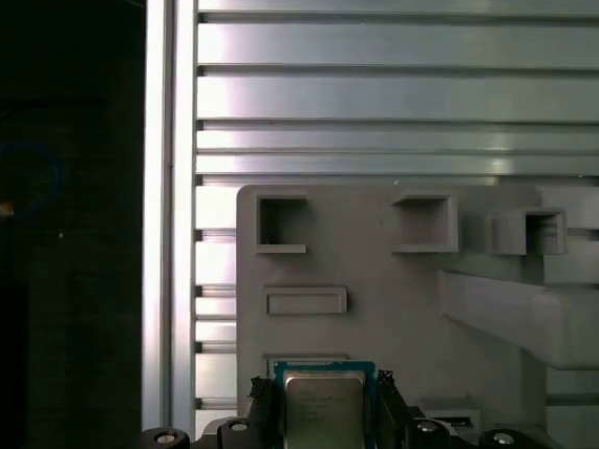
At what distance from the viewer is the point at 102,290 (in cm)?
113.3

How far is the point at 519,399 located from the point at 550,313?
0.172 metres

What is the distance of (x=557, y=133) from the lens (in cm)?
30.5

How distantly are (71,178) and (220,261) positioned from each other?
3.432 feet

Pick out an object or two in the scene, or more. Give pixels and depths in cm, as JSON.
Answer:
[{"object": "grey fixture plate", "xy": [384, 292], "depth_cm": 28.9}, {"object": "cpu", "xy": [323, 414], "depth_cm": 14.2}]

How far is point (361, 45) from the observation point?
305mm

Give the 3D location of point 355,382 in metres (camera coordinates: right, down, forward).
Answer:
(0.019, 0.055, 0.142)

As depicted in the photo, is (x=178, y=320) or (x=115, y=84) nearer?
(x=178, y=320)

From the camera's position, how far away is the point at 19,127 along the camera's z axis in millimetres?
1159

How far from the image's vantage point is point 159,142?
0.299m

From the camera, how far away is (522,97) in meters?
0.306

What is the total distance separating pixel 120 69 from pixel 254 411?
4.114 feet

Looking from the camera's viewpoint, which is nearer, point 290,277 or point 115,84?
point 290,277

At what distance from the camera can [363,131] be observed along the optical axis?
303mm

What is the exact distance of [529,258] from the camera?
0.293 m

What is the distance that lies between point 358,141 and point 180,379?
0.699ft

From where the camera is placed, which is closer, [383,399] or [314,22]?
[383,399]

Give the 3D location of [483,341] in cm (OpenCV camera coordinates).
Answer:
(13.0, 8.3, 28.9)
